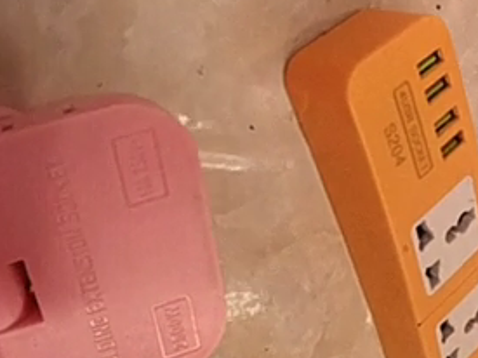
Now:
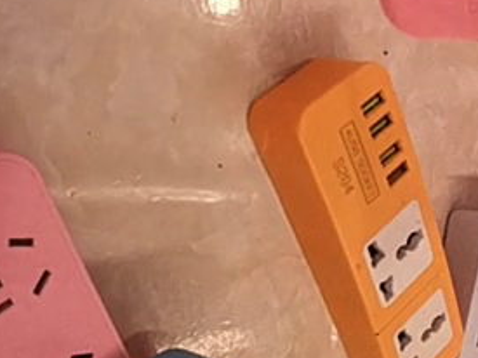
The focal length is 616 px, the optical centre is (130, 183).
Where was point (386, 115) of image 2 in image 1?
[443, 77]
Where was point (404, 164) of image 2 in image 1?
[459, 134]
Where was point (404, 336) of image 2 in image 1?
[446, 326]
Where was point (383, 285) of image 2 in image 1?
[429, 271]
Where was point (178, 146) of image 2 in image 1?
[204, 104]
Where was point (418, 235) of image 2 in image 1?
[469, 215]
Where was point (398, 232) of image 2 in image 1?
[450, 211]
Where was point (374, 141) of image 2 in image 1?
[429, 106]
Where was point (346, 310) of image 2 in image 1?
[386, 295]
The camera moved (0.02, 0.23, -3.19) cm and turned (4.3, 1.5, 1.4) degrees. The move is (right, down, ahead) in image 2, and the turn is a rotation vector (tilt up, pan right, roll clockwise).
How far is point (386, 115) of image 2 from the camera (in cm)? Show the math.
Match in image 1: (443, 77)
Lens distortion: too large to triangulate
Estimated depth ≈ 21.7 cm
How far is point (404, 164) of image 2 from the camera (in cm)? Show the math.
Match in image 1: (459, 134)
Lens distortion: too large to triangulate
Estimated depth ≈ 22.4 cm
